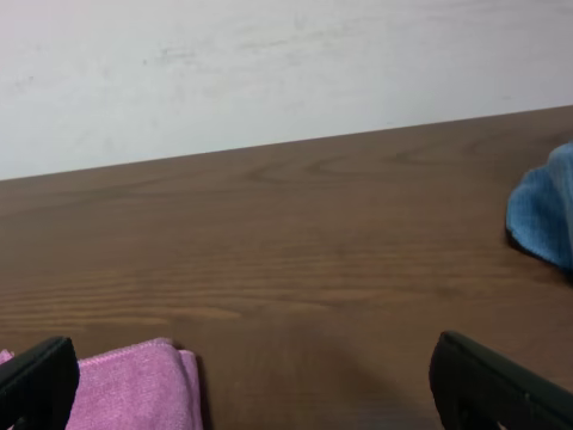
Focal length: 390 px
| the blue cloth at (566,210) horizontal side vs hand | Right |
| gripper advance to level with the blue cloth | 20.6 centimeters |
